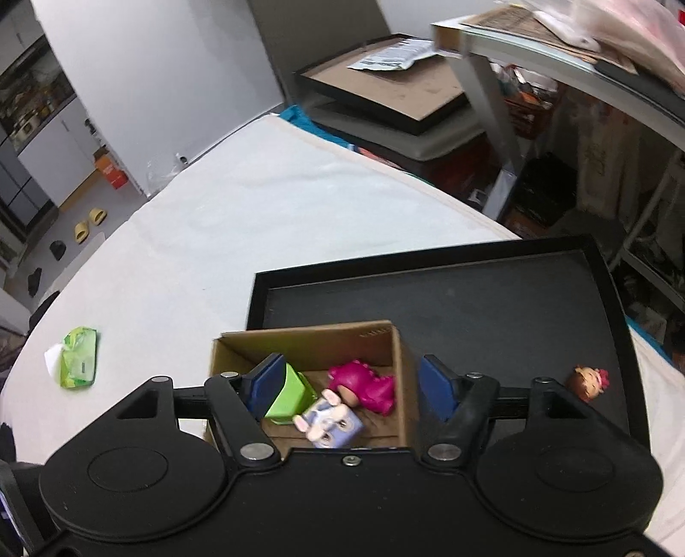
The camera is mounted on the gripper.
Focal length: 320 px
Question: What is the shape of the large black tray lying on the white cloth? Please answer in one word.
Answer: Rectangular

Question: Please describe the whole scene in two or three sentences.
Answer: A black gripper with two blue-tipped fingers is positioned over a surface covered with white cloth, where an open cardboard box holds green, pink and pale-coloured toys. A small brown and pink toy lies by itself in a black tray, and a green packet rests on the cloth to the left. In the background are a cluttered table, another tray with a brown interior, and a floor with yellow slippers.

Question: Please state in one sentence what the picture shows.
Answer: The picture shows a robotic gripper above an open cardboard box of colourful toys, which sits by a black tray on a surface covered with white cloth.

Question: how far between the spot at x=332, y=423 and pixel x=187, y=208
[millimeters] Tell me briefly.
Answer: The spot at x=332, y=423 and pixel x=187, y=208 are 464 millimetres apart.

